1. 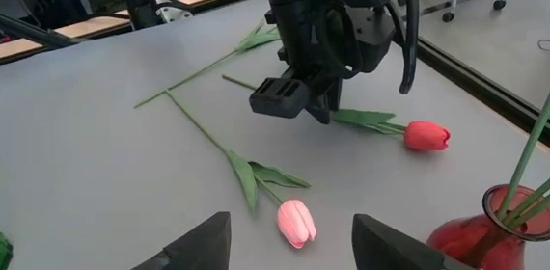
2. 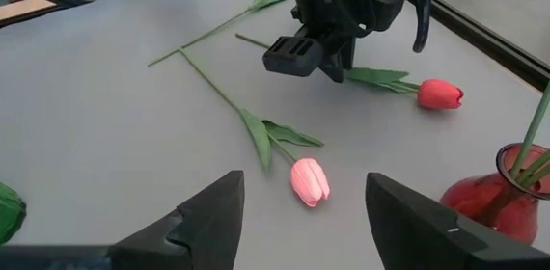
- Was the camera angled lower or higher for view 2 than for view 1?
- lower
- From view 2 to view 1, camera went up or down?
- up
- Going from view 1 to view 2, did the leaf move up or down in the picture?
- up
